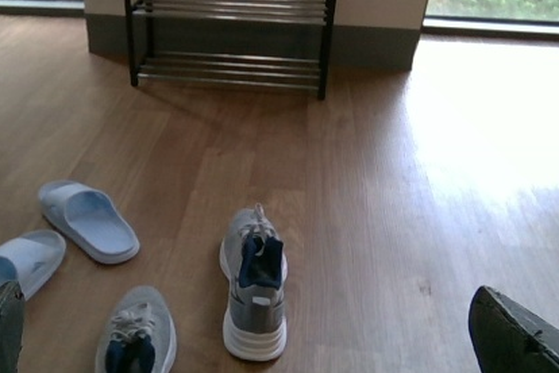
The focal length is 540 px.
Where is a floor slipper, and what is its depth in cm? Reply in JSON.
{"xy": [77, 210], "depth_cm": 91.5}
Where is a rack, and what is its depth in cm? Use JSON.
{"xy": [155, 61], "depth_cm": 160.7}
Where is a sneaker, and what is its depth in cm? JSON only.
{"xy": [251, 246], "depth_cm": 67.7}
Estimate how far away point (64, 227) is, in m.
0.905
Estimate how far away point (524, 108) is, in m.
1.342
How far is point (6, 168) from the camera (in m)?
1.117
